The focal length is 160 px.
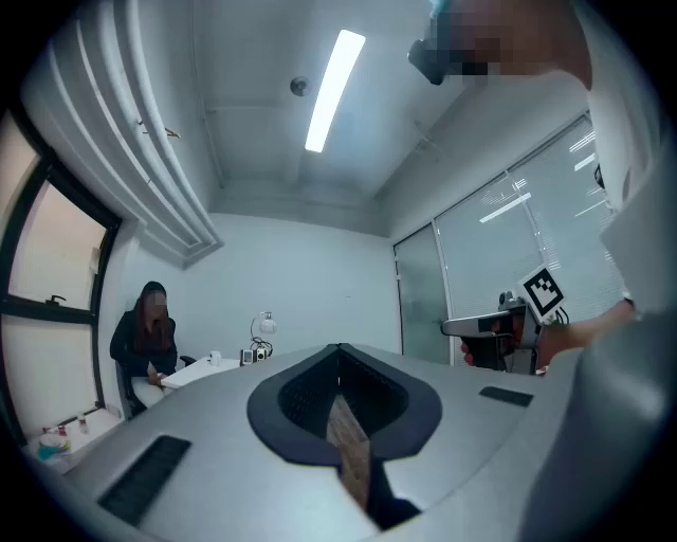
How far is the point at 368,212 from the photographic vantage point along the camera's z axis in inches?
118.22

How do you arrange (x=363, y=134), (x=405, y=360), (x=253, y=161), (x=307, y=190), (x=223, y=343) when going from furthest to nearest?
1. (x=307, y=190)
2. (x=253, y=161)
3. (x=363, y=134)
4. (x=223, y=343)
5. (x=405, y=360)

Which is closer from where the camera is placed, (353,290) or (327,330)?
(327,330)

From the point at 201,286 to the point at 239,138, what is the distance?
202.6 centimetres

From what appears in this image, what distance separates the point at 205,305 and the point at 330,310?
1.62 meters

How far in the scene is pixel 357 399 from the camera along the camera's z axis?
0.08 m

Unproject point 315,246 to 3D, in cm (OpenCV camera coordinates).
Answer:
(-32.8, -33.8, 231.9)

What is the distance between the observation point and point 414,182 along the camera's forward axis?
2.32m

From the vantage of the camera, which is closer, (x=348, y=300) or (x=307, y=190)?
(x=348, y=300)

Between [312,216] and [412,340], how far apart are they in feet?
8.30

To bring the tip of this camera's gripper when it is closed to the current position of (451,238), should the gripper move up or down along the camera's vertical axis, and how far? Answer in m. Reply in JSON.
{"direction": "up", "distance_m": 0.426}

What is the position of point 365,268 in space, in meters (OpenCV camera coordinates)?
(0.433, -0.012, 2.501)

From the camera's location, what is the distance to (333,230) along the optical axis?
8.193 feet

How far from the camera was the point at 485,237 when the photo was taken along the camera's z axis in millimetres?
1294

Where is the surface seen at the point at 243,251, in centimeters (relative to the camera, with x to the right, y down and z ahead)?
(-126.0, -23.7, 195.4)

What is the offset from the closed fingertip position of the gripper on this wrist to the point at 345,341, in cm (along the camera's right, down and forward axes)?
(9.3, 94.8, 198.5)

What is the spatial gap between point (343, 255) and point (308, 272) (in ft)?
1.98

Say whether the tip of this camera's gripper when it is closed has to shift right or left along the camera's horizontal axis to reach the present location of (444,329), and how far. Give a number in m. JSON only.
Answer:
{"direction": "right", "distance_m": 0.152}

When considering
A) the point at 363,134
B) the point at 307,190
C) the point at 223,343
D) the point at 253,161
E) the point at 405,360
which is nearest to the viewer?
the point at 405,360

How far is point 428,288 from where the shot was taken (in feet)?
6.55

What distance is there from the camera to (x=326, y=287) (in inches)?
86.96

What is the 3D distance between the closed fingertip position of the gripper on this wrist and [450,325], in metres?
0.18

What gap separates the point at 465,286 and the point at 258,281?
2470mm

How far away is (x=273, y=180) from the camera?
97.58 inches

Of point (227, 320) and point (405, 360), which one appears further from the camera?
point (227, 320)

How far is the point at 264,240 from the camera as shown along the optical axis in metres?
2.09

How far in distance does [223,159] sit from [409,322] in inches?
149.59
